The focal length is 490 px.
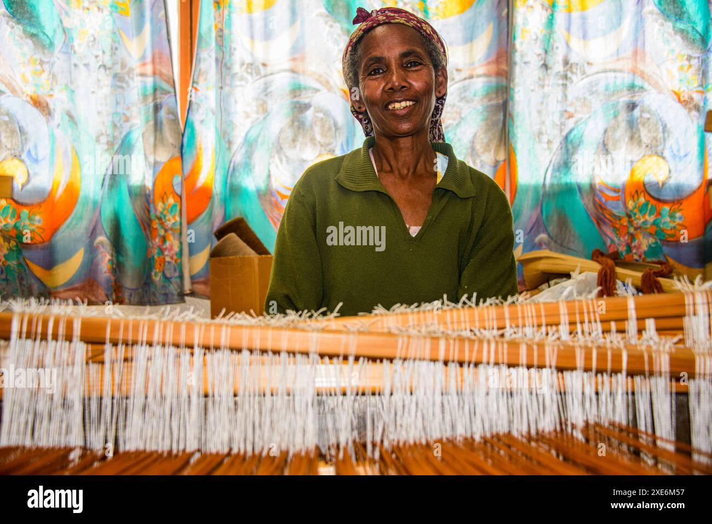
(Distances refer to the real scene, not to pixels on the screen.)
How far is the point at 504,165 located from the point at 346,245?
1.47 meters

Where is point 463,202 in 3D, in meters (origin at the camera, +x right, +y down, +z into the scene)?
(0.23, -0.13, 1.06)

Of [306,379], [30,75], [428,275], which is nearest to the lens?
[306,379]

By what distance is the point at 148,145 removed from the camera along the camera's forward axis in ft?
6.89

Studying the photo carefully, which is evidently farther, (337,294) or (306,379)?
(337,294)

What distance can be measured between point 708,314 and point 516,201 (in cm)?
179

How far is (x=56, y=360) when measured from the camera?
0.51 m

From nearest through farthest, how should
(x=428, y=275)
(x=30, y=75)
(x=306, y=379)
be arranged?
(x=306, y=379), (x=428, y=275), (x=30, y=75)

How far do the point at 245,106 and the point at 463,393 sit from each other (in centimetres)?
198

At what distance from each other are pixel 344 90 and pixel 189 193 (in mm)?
853

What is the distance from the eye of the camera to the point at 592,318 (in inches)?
21.2

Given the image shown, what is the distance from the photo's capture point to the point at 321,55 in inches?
87.8

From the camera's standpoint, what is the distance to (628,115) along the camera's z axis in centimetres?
228

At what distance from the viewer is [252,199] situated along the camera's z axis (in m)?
2.22

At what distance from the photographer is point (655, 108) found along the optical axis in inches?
89.4

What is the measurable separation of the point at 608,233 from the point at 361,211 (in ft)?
5.60

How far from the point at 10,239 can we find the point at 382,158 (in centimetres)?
177

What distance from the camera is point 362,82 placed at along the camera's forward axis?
1068 mm

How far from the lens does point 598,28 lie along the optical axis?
2250 mm

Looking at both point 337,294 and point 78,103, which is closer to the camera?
point 337,294

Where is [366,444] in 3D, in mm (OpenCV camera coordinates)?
(11, 197, 522)

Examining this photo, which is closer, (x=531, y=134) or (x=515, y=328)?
(x=515, y=328)

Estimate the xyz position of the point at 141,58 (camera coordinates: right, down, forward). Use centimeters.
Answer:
(-93, -88, 210)
